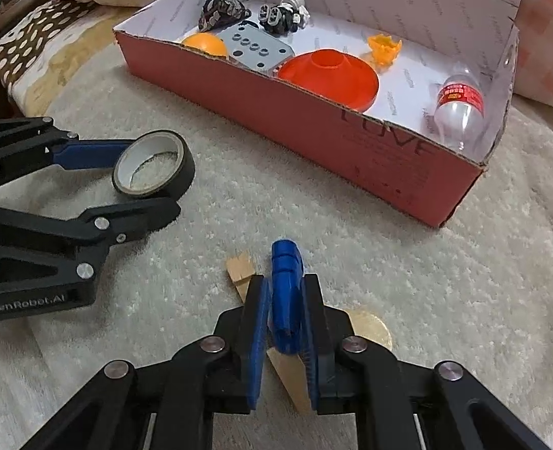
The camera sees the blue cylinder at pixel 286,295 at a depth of 122 mm.
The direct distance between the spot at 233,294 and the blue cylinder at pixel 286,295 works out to 32 mm.
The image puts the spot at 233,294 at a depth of 143 mm.
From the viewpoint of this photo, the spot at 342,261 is 145 mm away.
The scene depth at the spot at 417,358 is 120 mm.
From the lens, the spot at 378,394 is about 61 mm away.
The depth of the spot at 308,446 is 108 mm.
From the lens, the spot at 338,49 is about 216 mm away.
